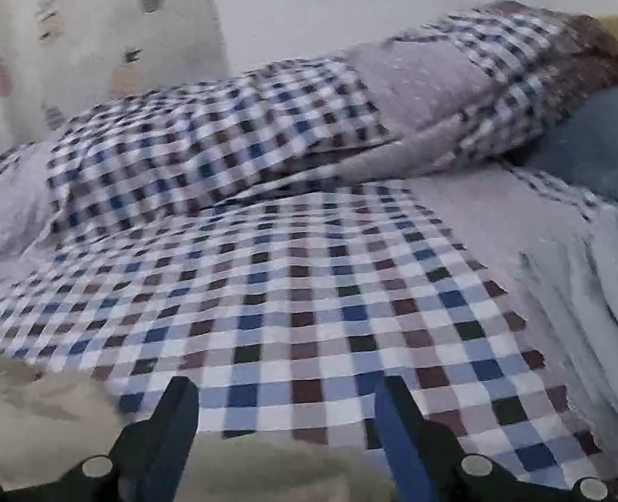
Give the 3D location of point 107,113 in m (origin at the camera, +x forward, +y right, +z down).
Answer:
(0.813, -0.437, -0.310)

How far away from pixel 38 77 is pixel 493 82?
4.164ft

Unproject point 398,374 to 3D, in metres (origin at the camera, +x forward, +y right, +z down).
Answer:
(0.312, 0.071, 0.095)

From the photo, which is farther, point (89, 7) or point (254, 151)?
point (89, 7)

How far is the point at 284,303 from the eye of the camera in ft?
1.389

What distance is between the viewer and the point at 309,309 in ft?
1.339

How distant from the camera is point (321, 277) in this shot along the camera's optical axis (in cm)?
46.9

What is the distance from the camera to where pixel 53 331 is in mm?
439

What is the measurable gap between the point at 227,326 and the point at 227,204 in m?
0.376

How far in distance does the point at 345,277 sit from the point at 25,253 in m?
0.628

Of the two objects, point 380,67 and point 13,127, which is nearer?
point 380,67

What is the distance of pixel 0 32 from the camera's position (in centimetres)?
95.8

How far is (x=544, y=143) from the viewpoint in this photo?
2.554 feet

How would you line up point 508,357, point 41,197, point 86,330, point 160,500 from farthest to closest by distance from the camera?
point 41,197 > point 86,330 > point 508,357 > point 160,500

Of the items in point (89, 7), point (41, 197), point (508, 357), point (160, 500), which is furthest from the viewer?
point (89, 7)

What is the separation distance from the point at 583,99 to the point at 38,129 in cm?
151.4

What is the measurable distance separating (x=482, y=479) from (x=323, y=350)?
11.19 inches

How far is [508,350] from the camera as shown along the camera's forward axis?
0.322 metres

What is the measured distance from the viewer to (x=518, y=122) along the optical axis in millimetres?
736

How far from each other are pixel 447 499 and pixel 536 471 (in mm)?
210

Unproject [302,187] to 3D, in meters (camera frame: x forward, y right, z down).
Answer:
(0.728, -0.011, -0.111)

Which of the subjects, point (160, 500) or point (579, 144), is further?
point (579, 144)

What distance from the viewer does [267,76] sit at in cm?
79.8
